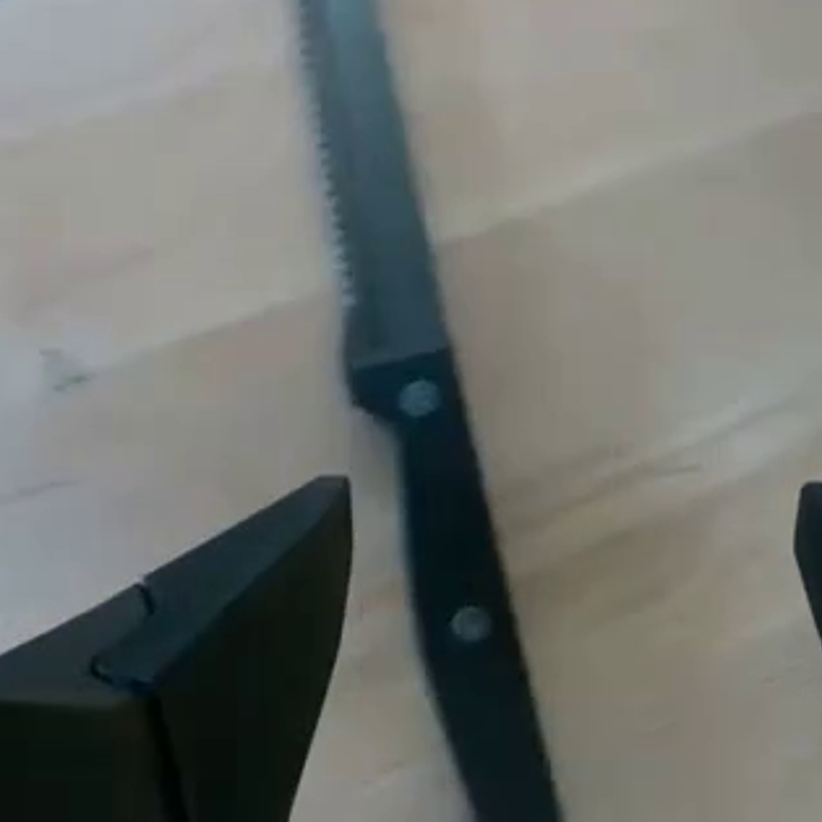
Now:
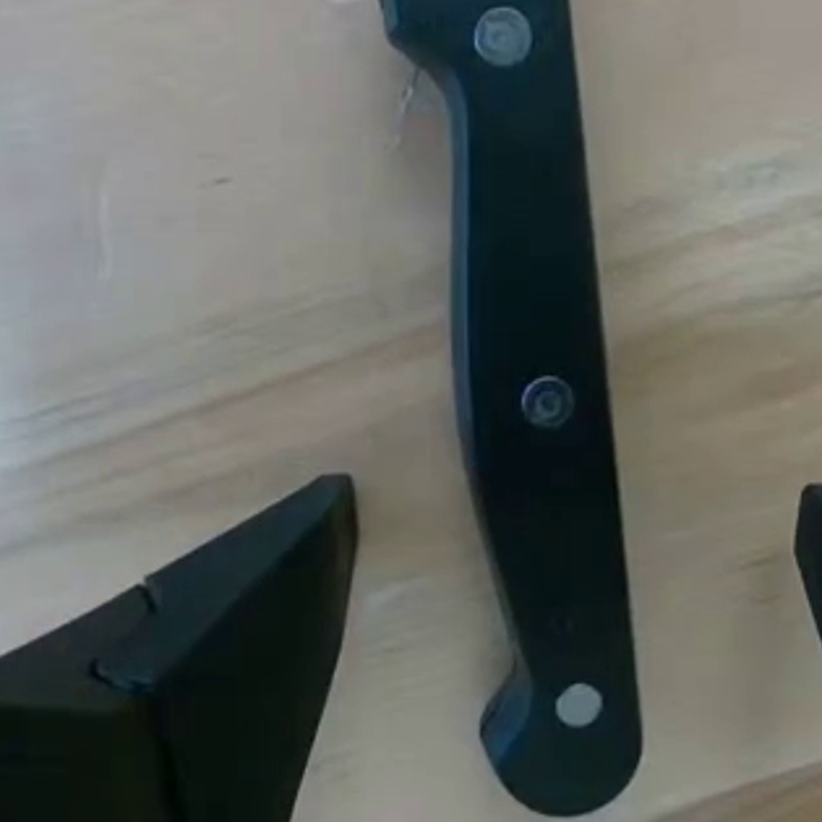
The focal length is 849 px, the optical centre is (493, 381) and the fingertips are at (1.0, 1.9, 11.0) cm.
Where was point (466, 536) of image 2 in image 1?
[431, 731]
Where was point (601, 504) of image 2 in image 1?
[520, 696]
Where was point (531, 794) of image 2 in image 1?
out of view
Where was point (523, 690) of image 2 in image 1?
out of view
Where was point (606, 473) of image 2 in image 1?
[520, 676]
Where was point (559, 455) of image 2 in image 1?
[486, 660]
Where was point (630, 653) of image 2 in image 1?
[558, 815]
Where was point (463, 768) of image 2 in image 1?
out of view
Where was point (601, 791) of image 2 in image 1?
out of view
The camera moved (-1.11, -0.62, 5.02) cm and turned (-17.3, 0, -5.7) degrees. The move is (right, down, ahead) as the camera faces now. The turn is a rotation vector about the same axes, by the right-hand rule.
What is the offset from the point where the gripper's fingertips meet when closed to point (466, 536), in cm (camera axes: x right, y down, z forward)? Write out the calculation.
In image 1: (431, 731)
Lens distortion: small
With the camera's turn undone = (431, 731) rotated by (17.3, 0, 5.7) degrees = (416, 450)
Parallax in y = 450 − 536 = -86 px
Pixels from centre = 450 − 381 = 69 px
Depth = (focal length × move down − pixels from centre × move ahead) ÷ parallax = (849 × (-0.62) − 69 × 5.02) ÷ (-86) = (-526.38 − 346.38) ÷ (-86) = -872.76 ÷ (-86) = 10.1 cm
Right of the camera = (x − centre x) × depth ÷ focal length = (466 − 493) × 10.1 ÷ 849 = -0.3 cm
Down from the camera = (y − centre y) × depth ÷ focal length = (536 − 381) × 10.1 ÷ 849 = 1.8 cm
From the fingertips = (right, down, depth) − fingertips = (-0.3, 1.8, 10.1) − (1.0, 1.9, 11.0) = (-1.3, -0.1, -0.9) cm
Between the fingers? yes
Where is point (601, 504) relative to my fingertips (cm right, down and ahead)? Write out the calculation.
In image 1: (520, 696)
Lens distortion: small
With the camera's turn undone = (520, 696) rotated by (17.3, 0, 5.7) degrees = (501, 428)
Parallax in x = 501 − 601 = -100 px
Pixels from centre = 501 − 493 = 8 px
Depth = (focal length × move right − pixels from centre × move ahead) ÷ parallax = (849 × (-1.11) − 8 × 5.02) ÷ (-100) = (-942.39 − 40.16) ÷ (-100) = -982.55 ÷ (-100) = 9.8 cm
Right of the camera = (x − centre x) × depth ÷ focal length = (601 − 493) × 9.8 ÷ 849 = 1.2 cm
Down from the camera = (y − centre y) × depth ÷ focal length = (504 − 381) × 9.8 ÷ 849 = 1.4 cm
From the fingertips = (right, down, depth) − fingertips = (1.2, 1.4, 9.8) − (1.0, 1.9, 11.0) = (0.2, -0.5, -1.2) cm
Between the fingers? yes
